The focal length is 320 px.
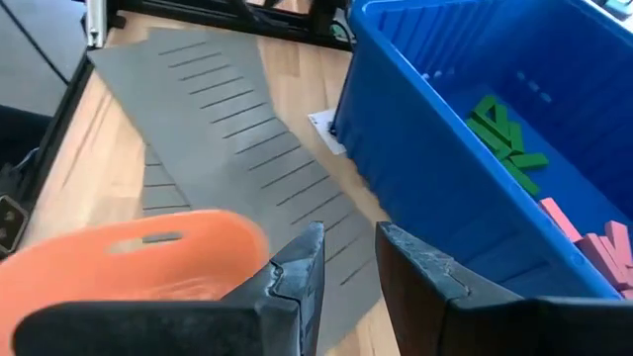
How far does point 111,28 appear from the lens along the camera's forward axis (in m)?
0.52

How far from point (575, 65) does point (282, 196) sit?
0.53m

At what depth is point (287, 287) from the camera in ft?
0.20

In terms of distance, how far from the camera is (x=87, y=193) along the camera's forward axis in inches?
14.24

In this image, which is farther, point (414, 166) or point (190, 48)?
point (190, 48)

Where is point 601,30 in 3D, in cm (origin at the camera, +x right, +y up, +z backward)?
(43.3, 23.2, -49.0)

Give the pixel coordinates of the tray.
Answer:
[130, 258]

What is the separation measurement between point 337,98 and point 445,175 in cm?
30.5

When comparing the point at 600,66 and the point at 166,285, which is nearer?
the point at 166,285

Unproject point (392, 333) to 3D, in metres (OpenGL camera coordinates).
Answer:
(0.082, -0.178, -0.369)

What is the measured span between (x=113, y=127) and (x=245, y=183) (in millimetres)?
189

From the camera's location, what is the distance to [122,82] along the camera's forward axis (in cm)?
46.2

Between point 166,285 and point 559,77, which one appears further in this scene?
point 559,77

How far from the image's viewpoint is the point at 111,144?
0.40m

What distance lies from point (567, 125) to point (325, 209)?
0.47m

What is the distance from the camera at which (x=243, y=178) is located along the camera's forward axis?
43.0 centimetres

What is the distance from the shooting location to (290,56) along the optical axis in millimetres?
606

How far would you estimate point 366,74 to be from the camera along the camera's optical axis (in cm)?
37.9
